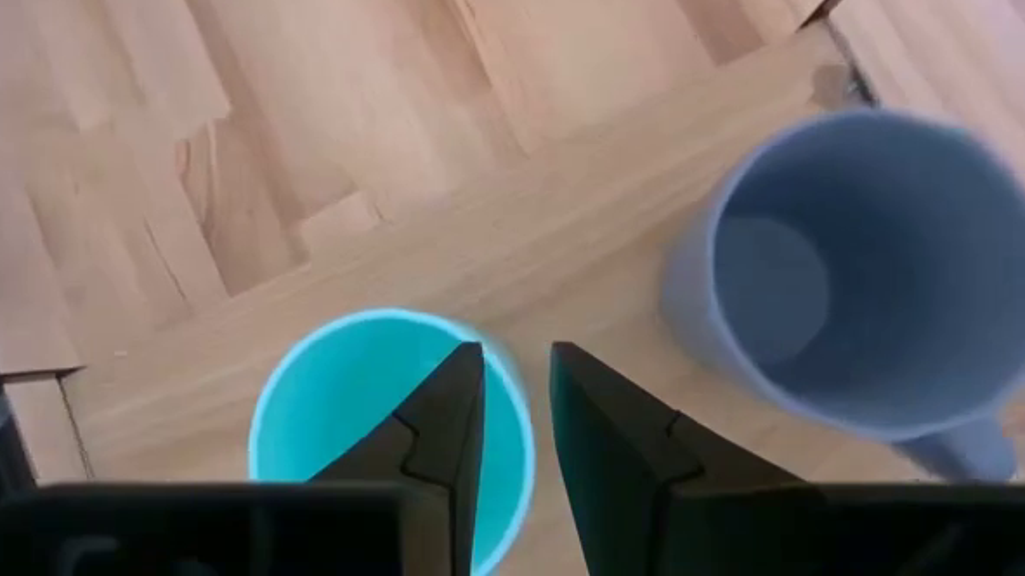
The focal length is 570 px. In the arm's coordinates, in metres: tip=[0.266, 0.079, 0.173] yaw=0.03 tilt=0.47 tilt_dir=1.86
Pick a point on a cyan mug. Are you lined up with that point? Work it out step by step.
Cyan mug: at (325, 398)
Spot straight below the gripper: (541, 341)
Error right in the image ≈ -0.074 m
Error up in the image ≈ -0.018 m
Image right, in the arm's axes = (cos(yaw), sin(yaw)) = (cos(0.03), sin(0.03)) = (1.000, 0.030)
Image up, in the arm's axes = (-sin(yaw), cos(yaw)) = (-0.030, 1.000)
Move = error right × image right + error up × image up = -0.074 × (1.000, 0.030) + (-0.018) × (-0.030, 1.000) = (-0.073, -0.020) m
Target = tip + move = (0.266, 0.079) + (-0.073, -0.020) = (0.193, 0.059) m
Distance to move = √((-0.073)² + (-0.020)²) = 0.076 m
Lined up (within 0.02 m)? 0.076 ≥ 0.02, so no
